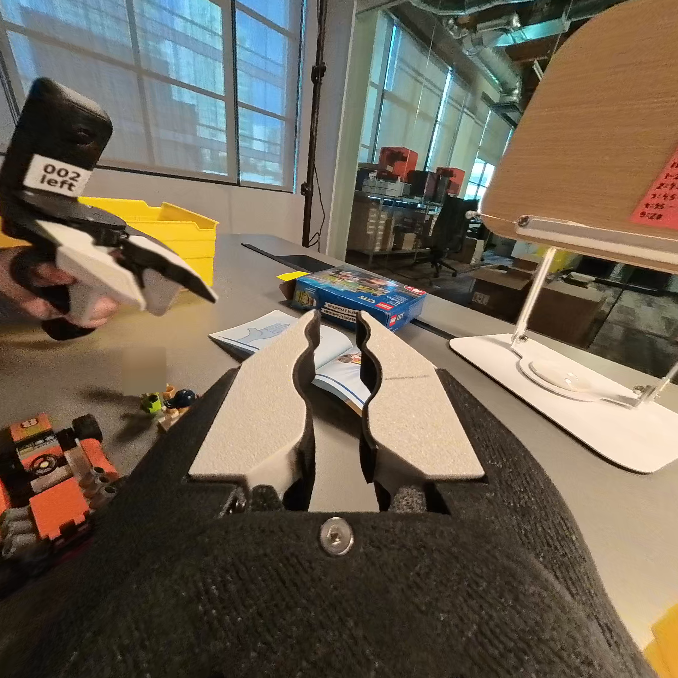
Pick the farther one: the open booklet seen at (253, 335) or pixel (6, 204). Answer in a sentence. Looking at the open booklet seen at (253, 335) and pixel (6, 204), the one further back is the open booklet seen at (253, 335).
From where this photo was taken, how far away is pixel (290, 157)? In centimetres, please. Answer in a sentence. From the lens, pixel (290, 157) is about 330.9cm away.
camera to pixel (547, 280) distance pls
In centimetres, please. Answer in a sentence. Seen from the camera, pixel (547, 280) lies at a depth of 253.1cm.
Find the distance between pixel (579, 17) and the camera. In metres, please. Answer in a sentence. Pixel (579, 17) lies at roughly 2.922m from the camera.
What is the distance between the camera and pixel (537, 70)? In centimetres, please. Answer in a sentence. Pixel (537, 70) sits 352.9cm from the camera.
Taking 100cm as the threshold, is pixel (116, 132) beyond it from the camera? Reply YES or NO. YES
